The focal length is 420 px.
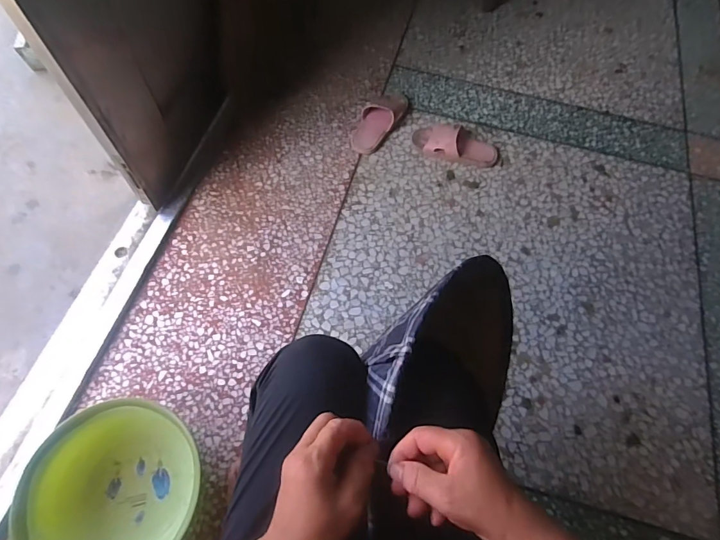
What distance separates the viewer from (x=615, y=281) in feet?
3.057

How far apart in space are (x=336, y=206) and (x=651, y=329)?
2.390 feet

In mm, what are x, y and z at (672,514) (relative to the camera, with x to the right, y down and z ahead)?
(548, 428, 741)

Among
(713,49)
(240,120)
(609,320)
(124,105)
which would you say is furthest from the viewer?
(713,49)

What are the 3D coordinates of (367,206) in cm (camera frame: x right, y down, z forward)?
(1.7, -14.8, 99.2)

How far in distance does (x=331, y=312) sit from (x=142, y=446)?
1.356 feet

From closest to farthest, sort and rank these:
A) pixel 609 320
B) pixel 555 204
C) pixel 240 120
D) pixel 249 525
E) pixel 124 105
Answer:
pixel 249 525 < pixel 124 105 < pixel 609 320 < pixel 555 204 < pixel 240 120

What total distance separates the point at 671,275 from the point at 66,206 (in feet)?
4.534

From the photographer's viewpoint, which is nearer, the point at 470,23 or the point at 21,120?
the point at 21,120

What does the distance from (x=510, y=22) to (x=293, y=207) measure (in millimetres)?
917

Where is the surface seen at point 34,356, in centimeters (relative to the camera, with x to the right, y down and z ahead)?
(-63.6, 16.9, 82.5)

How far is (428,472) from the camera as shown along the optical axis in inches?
13.02

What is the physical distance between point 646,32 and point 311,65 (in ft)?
3.344

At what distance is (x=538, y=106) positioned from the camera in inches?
45.16

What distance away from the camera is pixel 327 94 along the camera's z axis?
1.140 m

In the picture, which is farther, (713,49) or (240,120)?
(713,49)

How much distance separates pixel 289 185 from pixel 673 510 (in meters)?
0.991

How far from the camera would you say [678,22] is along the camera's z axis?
1.300 meters

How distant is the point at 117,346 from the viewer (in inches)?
32.35

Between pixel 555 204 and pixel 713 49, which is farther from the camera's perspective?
pixel 713 49

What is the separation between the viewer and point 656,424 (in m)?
0.803

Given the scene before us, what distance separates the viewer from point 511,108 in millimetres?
1142

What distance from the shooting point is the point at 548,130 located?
111.3 cm
